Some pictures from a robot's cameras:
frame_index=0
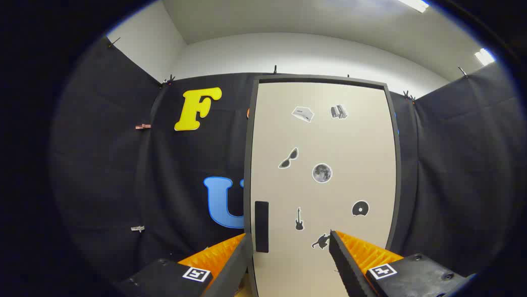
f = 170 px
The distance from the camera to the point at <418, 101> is eighty-two centimetres.
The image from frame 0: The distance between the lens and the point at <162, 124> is ninety-three centimetres.
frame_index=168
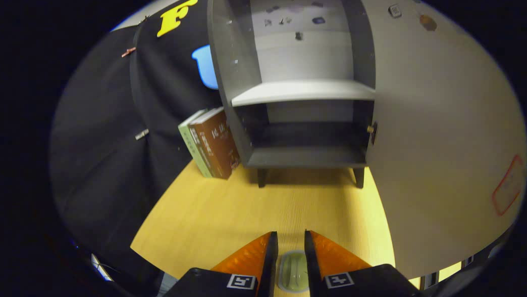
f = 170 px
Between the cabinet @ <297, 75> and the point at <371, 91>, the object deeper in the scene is the cabinet @ <297, 75>.
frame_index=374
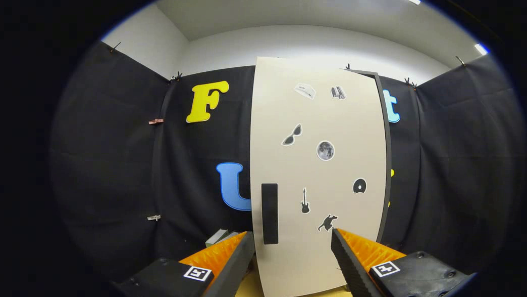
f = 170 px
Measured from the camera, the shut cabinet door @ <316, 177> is thirty-three centimetres away.
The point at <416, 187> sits seventy-six centimetres from the camera.
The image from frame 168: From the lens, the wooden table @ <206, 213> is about fifty centimetres away.
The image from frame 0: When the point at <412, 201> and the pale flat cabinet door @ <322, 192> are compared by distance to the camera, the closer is the pale flat cabinet door @ <322, 192>.
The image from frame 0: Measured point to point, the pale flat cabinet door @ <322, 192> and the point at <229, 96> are eighty-six centimetres apart.
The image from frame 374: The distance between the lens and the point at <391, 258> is six centimetres.
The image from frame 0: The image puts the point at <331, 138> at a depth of thirty-six centimetres.
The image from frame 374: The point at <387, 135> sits thirty-five centimetres from the camera.
